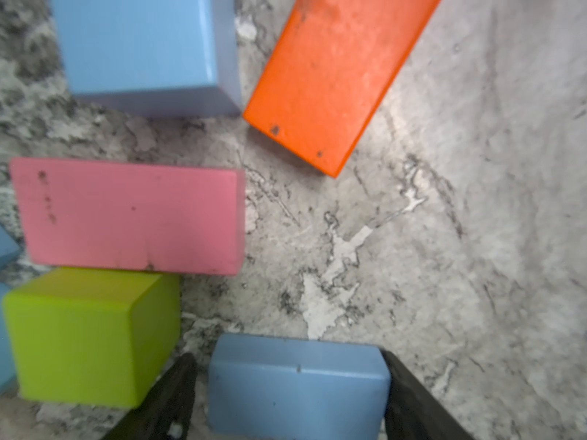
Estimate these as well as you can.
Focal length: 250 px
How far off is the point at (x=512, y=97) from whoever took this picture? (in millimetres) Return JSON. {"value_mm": 78}
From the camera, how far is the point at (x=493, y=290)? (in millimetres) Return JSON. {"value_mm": 92}
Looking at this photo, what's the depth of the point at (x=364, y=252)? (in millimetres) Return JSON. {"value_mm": 85}
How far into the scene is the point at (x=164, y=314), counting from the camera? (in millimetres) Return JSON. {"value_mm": 73}
